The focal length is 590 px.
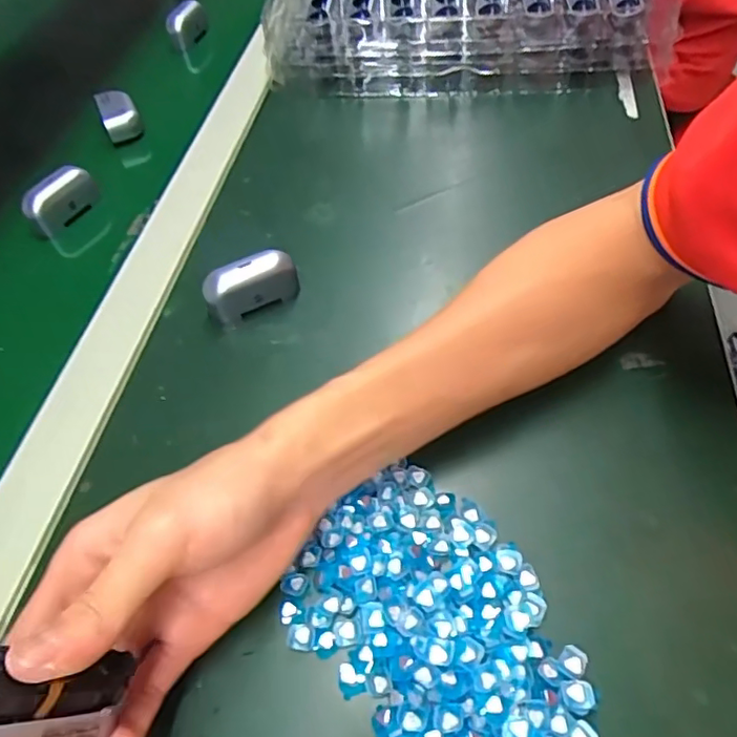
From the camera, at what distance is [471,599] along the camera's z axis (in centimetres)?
26.0

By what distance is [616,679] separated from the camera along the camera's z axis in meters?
0.241

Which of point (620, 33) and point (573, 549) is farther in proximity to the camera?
point (620, 33)

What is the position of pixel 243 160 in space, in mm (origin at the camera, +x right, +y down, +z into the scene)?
(-102, -169, 477)

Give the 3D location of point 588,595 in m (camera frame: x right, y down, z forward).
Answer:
(0.099, 0.102, 0.265)

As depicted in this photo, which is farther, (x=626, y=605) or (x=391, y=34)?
(x=391, y=34)

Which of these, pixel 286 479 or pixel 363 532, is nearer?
pixel 286 479

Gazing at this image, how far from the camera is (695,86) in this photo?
82.5cm

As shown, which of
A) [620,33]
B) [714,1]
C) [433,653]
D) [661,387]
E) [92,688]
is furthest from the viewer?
[714,1]

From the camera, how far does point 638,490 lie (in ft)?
0.963

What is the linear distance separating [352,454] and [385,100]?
0.386 meters

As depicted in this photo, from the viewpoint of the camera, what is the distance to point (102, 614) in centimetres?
19.7

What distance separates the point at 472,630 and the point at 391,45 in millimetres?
466

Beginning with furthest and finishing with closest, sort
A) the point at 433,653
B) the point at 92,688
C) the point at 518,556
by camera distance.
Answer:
the point at 518,556 > the point at 433,653 > the point at 92,688

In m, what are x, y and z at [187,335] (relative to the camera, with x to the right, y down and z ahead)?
(-0.115, -0.021, 0.374)

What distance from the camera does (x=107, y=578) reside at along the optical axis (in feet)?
0.660

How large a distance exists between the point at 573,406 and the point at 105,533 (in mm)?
241

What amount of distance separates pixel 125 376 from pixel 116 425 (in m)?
0.035

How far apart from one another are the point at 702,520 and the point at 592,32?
0.410 m

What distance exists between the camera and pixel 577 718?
23.3 cm

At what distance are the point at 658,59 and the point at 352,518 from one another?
46.3 centimetres

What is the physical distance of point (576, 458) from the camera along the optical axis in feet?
1.011

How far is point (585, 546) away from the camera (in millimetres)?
278
